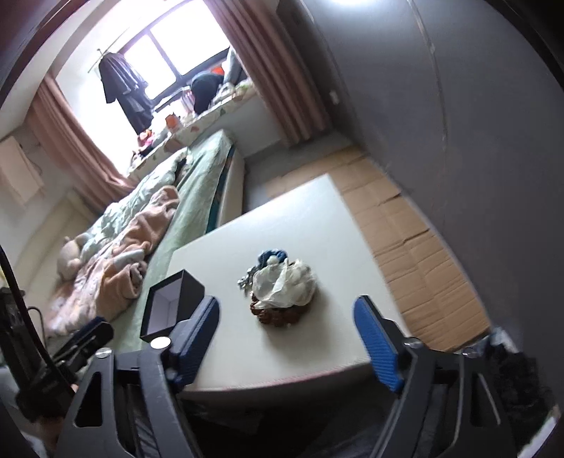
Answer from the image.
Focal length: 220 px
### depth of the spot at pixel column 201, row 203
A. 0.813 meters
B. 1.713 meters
A

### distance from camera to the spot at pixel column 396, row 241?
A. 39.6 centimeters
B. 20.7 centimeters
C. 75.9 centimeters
C

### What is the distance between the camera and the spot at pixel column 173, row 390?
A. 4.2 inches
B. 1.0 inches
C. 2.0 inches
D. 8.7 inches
C

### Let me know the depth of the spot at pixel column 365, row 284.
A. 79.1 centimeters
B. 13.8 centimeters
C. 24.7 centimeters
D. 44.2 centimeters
C

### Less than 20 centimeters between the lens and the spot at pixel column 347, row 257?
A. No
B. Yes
A

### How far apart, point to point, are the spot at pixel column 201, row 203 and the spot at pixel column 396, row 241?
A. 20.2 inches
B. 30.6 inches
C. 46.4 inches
B

